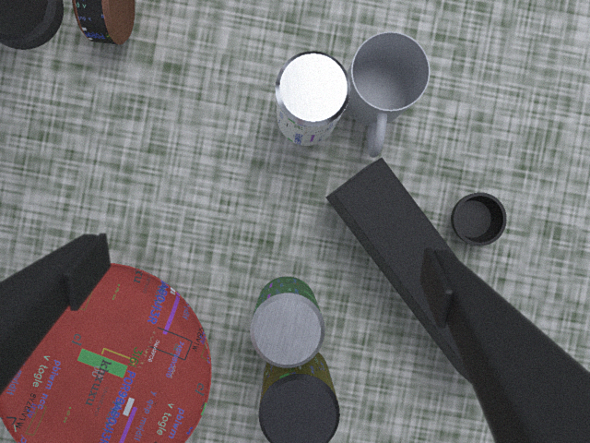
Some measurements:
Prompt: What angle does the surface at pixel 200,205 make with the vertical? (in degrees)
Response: 90

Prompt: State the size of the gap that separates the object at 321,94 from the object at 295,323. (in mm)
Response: 147

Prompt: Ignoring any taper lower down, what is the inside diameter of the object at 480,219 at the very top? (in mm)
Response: 51

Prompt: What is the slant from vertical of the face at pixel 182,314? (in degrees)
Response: 69

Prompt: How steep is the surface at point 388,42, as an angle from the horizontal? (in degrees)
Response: 90

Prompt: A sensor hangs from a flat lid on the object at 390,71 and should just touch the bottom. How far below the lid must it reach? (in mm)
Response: 77

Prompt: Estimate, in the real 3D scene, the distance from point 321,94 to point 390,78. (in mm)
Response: 152

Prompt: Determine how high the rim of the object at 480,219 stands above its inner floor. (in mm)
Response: 21

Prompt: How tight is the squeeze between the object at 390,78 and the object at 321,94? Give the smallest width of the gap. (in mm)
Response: 10

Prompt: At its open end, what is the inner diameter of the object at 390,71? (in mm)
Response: 73

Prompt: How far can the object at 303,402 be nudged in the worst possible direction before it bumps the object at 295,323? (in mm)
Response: 10

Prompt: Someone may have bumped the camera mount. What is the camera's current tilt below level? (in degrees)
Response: 88

